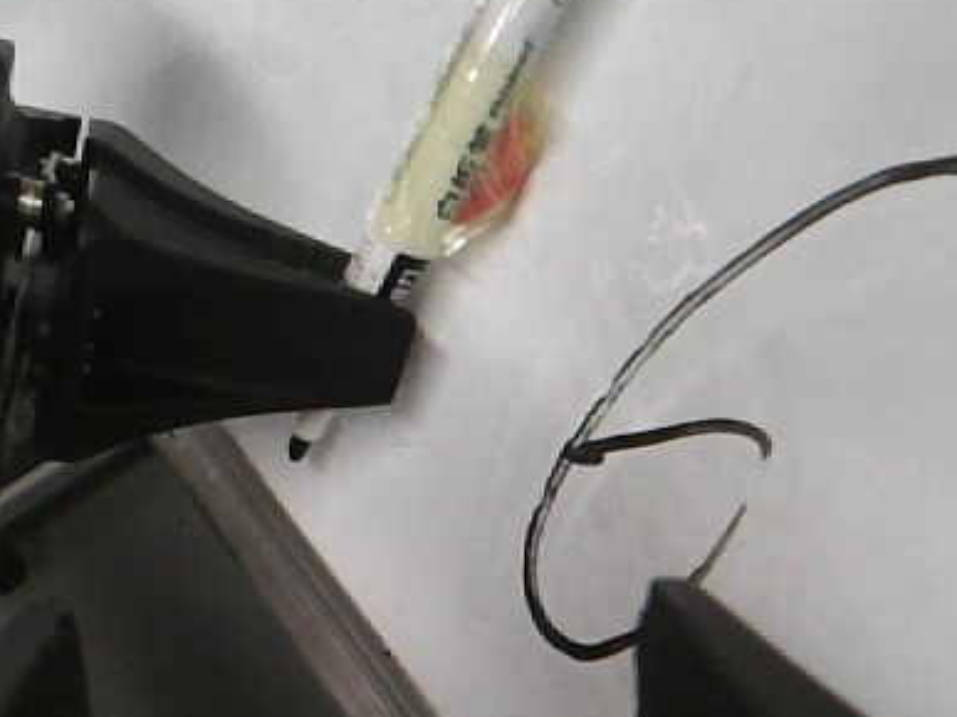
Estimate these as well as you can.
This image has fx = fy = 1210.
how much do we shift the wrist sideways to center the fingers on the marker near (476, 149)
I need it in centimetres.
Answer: Right by 2.4 cm.
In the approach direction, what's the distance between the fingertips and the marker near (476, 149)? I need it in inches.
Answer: Approx. 5.6 in.
